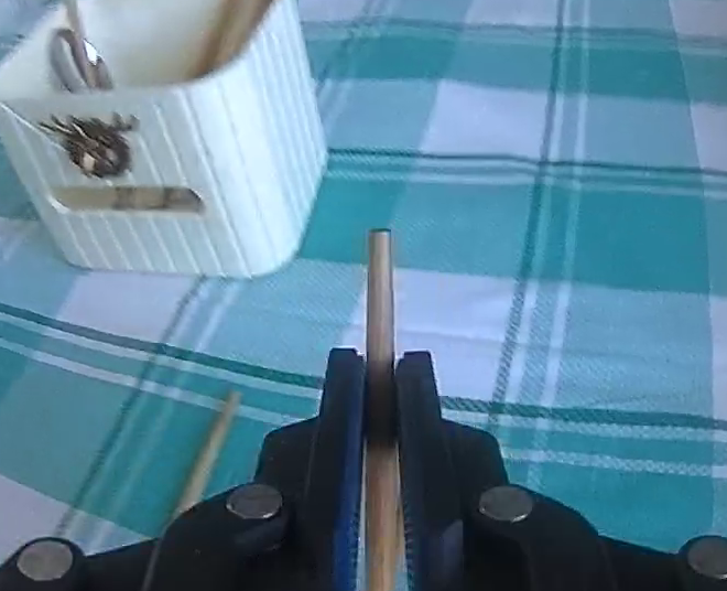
which farther pixel [636, 492] or pixel [171, 336] = Pixel [171, 336].
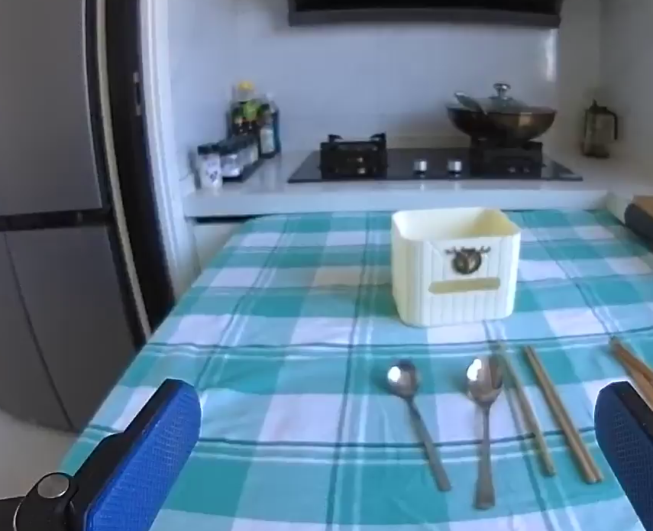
which farther pixel [373, 340] or pixel [357, 45] = Pixel [357, 45].
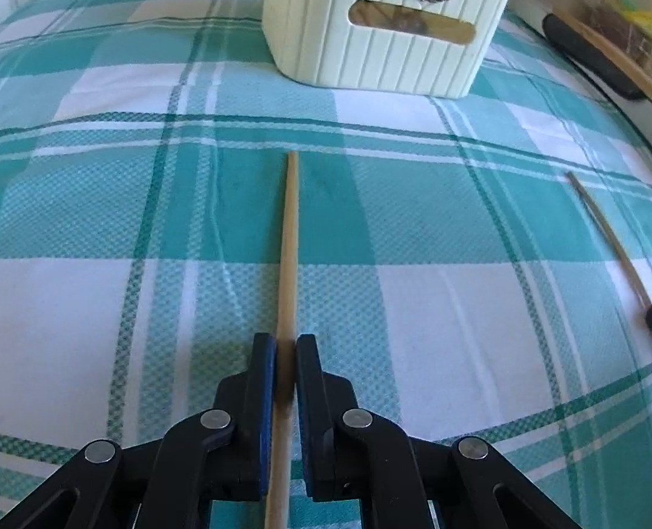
which farther pixel [208, 295] or pixel [417, 169] = Pixel [417, 169].
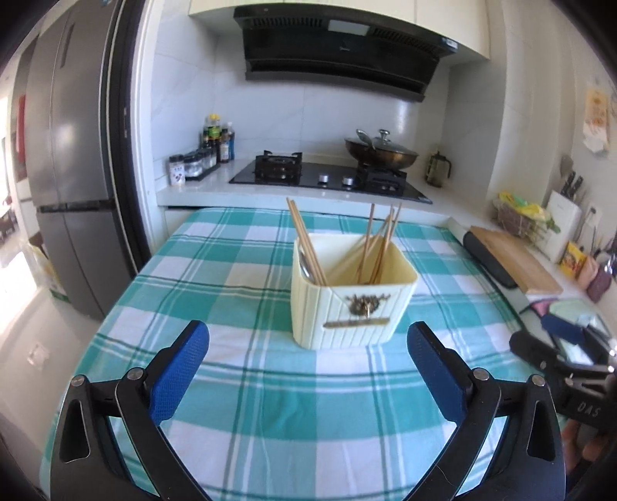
which farther pixel [164, 277] or pixel [174, 152] = Pixel [174, 152].
